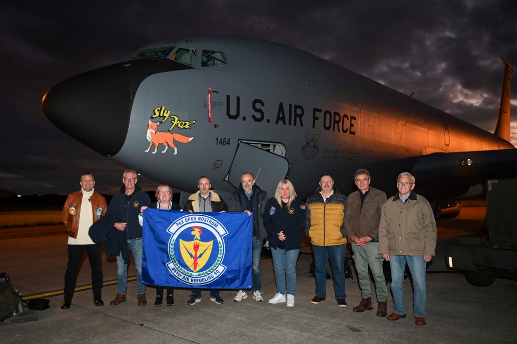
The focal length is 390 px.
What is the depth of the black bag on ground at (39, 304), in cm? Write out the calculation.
Endpoints: (27, 304), (49, 304)
Real size ≈ 30.4 cm
Apparent size = 49 - 27 = 22 px
Distance from the camera = focal length · real size / apparent size = 390 · 30.4 / 22 = 538.9 cm
